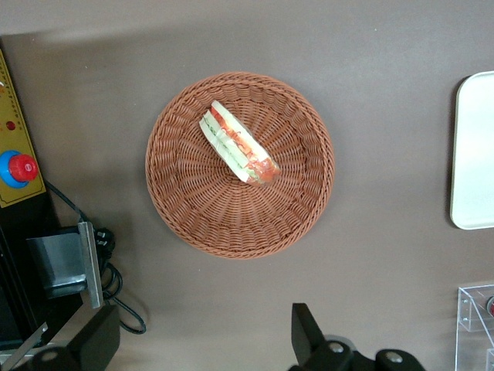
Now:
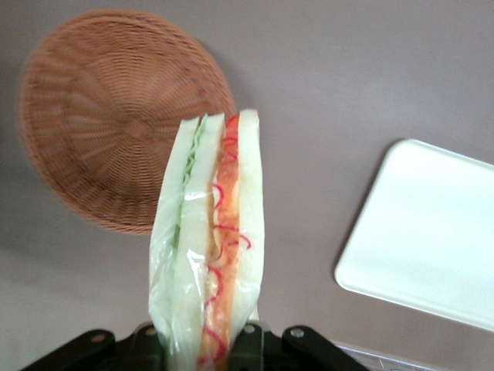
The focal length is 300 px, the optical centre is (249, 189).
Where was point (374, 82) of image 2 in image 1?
[419, 42]
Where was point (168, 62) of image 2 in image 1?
[245, 103]
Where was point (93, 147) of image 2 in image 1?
[208, 197]
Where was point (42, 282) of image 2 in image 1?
[200, 330]
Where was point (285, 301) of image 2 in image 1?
[415, 264]
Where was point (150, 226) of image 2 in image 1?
[282, 242]
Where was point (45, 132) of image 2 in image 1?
[171, 201]
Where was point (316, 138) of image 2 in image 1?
[387, 111]
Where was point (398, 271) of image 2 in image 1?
out of view
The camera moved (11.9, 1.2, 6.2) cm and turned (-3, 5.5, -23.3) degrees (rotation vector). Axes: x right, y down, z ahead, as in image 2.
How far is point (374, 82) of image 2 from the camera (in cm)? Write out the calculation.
Match in image 1: (419, 42)
Lens distortion: small
Corrected for the turn = (419, 42) rotated by (3, -5.5, 23.3) degrees = (431, 103)
Parallax in x = 431 - 374 = 57 px
Pixels from centre = 431 - 249 = 182 px
Depth = (focal length · move right - pixels from centre · move ahead) / parallax = (300 · 11.9 - 182 · 6.2) / 57 = (3570 - 1128.4) / 57 = 2441.6 / 57 = 42.8 cm
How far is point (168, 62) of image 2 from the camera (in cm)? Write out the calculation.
Match in image 1: (245, 103)
Lens distortion: small
Corrected for the turn = (245, 103) rotated by (3, -5.5, 23.3) degrees = (255, 86)
Parallax in x = 255 - 168 = 87 px
Pixels from centre = 255 - 249 = 6 px
Depth = (focal length · move right - pixels from centre · move ahead) / parallax = (300 · 11.9 - 6 · 6.2) / 87 = (3570 - 37.2) / 87 = 3532.8 / 87 = 40.6 cm
